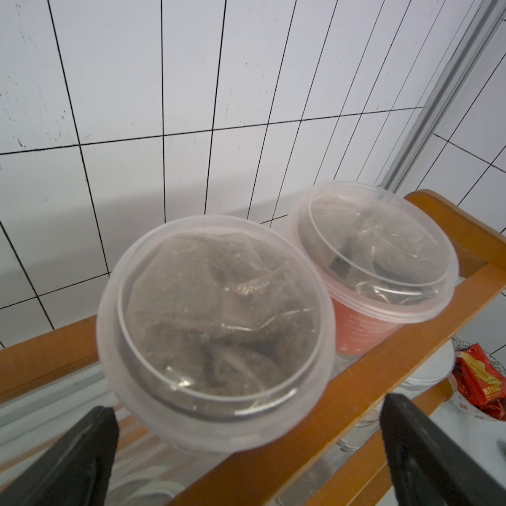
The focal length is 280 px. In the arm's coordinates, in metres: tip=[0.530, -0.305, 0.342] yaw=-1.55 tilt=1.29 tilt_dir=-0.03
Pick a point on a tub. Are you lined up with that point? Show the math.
Tub: pixel (214, 332)
Going straight down, the gripper lands at: (228, 413)
Gap right in the image ≈ -0.009 m
Gap up in the image ≈ 0.013 m
Image right, in the arm's axes = (cos(yaw), sin(yaw)) = (cos(-1.55), sin(-1.55)) = (0.021, -1.000)
Image up, in the arm's axes = (-sin(yaw), cos(yaw)) = (1.000, 0.021)
Move = gap right × image right + gap up × image up = -0.009 × (0.021, -1.000) + 0.013 × (1.000, 0.021) = (0.013, 0.009) m
New position = tip + move = (0.530, -0.305) + (0.013, 0.009) = (0.543, -0.296) m
Length of the move = √(0.013² + 0.009²) = 0.016 m
Lined up (within 0.02 m)? 0.016 < 0.02, so yes
